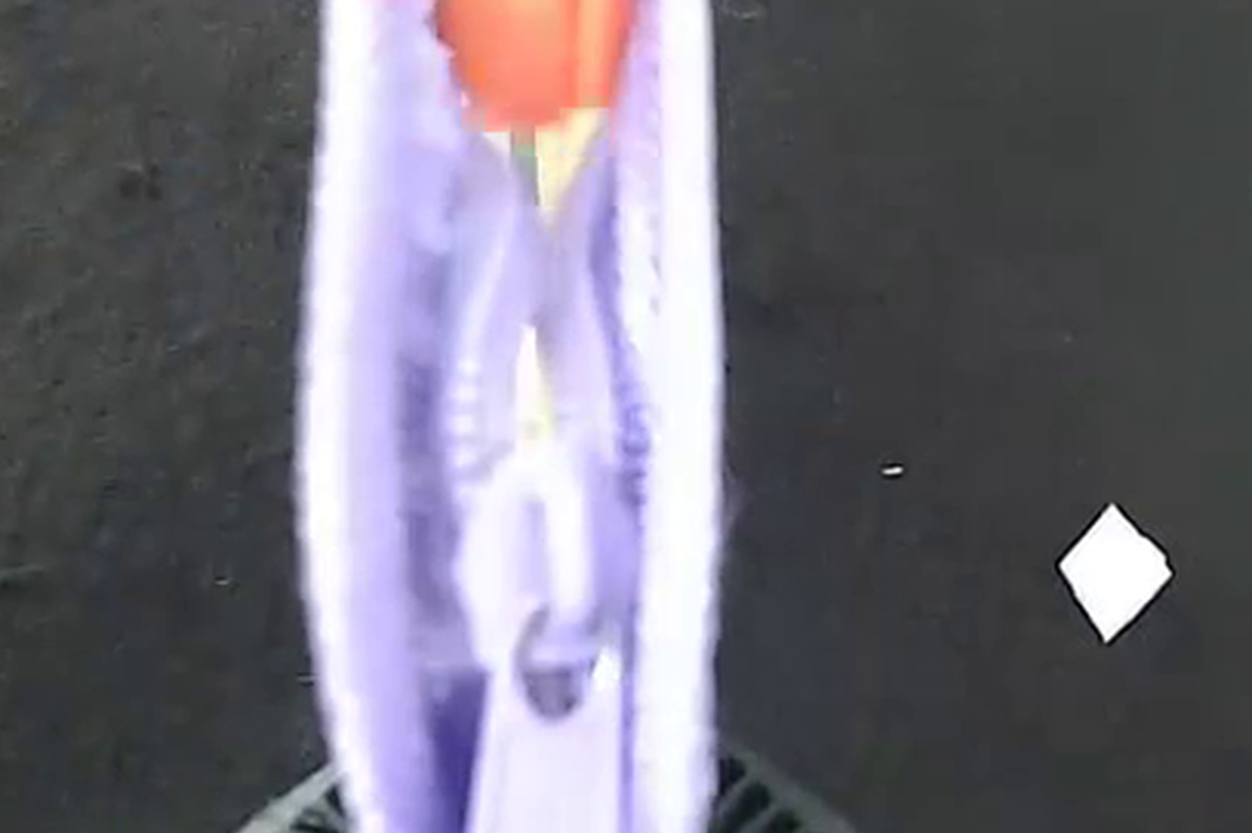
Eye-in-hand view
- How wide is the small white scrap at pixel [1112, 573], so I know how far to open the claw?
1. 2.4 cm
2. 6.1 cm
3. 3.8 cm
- 1. 2.4 cm
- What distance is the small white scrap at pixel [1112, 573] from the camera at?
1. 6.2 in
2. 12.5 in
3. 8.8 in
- 2. 12.5 in
